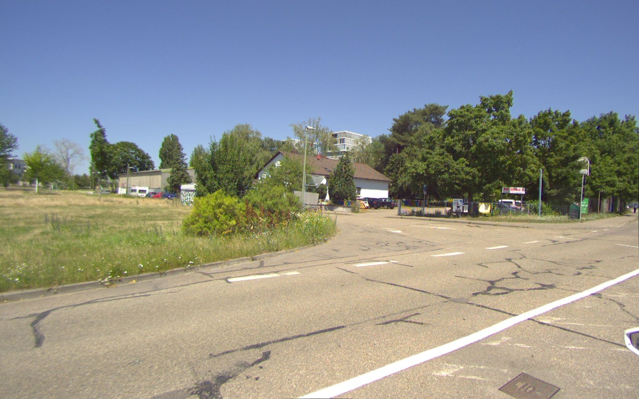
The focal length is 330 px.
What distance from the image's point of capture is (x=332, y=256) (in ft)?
28.3

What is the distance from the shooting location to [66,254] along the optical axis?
6.86 metres

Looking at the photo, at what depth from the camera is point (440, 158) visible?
25.8m

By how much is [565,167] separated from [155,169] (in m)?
78.7

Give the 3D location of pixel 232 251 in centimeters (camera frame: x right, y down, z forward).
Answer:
(-219, 117, 801)

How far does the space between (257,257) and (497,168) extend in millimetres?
24212

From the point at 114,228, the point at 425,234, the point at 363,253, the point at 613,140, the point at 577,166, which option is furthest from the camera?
the point at 613,140

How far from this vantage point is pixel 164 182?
71.6m

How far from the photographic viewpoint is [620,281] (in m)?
6.49

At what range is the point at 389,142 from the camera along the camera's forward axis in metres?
69.9

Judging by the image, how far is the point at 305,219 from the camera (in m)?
12.5

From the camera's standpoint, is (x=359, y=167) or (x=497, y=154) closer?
(x=497, y=154)

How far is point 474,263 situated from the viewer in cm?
816

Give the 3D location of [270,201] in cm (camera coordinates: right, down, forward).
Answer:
(-206, -3, 1318)

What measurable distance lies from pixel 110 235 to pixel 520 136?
86.8ft

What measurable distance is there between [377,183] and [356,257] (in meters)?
49.6

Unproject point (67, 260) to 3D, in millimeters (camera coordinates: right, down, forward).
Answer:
(-4460, 982, 5745)

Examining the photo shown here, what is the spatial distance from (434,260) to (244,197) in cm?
790

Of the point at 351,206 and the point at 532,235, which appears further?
the point at 351,206

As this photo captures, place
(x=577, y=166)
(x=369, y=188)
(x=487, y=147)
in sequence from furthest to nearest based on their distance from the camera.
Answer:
(x=369, y=188) → (x=577, y=166) → (x=487, y=147)

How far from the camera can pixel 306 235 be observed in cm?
1147

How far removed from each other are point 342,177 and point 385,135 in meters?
34.6
